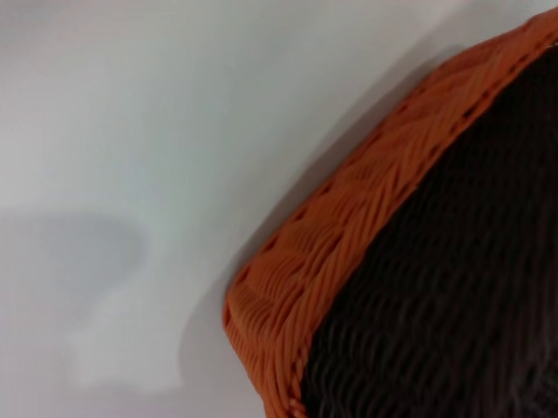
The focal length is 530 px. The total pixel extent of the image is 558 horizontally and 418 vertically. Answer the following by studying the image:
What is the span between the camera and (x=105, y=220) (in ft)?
0.74

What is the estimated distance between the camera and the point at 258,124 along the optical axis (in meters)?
0.27

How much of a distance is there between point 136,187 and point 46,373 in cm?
8.7

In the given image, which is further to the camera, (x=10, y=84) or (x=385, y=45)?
(x=385, y=45)

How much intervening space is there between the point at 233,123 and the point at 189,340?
111mm

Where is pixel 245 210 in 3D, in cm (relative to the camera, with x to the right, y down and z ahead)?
(-2.0, 0.0, 27.2)

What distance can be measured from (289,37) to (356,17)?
0.05m

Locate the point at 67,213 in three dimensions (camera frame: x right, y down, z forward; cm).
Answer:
(-8.8, 0.1, 21.6)

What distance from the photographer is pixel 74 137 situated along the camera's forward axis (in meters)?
0.21

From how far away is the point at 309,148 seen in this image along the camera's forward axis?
291 millimetres

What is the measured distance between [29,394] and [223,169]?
0.423ft

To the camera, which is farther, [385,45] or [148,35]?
[385,45]

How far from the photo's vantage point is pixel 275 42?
0.26m

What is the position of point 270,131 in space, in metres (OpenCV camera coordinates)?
(-0.007, -0.041, 0.271)

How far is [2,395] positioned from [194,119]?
0.461 ft

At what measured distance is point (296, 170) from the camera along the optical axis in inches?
11.34

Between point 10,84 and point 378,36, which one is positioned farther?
point 378,36

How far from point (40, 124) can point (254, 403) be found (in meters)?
0.19

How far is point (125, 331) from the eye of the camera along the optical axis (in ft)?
0.80

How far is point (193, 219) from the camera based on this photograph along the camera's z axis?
0.833 feet

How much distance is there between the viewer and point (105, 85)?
8.43 inches
